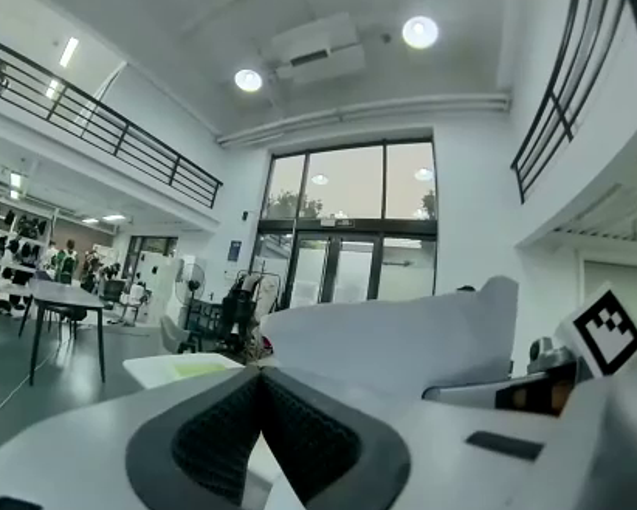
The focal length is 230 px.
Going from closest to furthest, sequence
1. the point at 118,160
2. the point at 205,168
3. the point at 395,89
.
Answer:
the point at 118,160 < the point at 395,89 < the point at 205,168

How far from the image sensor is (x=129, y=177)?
2952mm

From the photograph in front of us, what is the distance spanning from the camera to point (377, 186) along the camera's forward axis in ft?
14.324

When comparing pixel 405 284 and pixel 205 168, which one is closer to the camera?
pixel 405 284

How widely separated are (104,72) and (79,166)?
280.5 centimetres

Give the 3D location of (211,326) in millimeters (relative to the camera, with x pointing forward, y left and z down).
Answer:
(4212, 2078, 1455)

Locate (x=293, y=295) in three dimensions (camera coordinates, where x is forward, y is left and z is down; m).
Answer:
(4.358, 0.447, 0.758)

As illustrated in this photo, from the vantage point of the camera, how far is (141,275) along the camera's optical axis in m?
5.536

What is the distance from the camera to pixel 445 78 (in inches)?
145.89

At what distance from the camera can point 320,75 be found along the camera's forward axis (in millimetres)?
3714

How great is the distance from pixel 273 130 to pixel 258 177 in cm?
108.0

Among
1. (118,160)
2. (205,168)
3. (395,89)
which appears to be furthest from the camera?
(205,168)

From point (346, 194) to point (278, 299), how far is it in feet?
7.792

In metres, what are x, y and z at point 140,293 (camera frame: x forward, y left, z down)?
(4.952, 4.625, 1.063)

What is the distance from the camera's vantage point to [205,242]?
498.3 cm

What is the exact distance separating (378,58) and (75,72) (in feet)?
20.976

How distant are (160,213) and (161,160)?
1104 mm

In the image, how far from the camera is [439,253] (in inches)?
139.66

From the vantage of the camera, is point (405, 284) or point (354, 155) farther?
point (354, 155)

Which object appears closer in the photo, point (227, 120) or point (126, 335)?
point (126, 335)

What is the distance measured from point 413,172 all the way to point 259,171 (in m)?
3.156

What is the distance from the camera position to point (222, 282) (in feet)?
14.819

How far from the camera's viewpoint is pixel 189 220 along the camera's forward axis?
432.5 centimetres
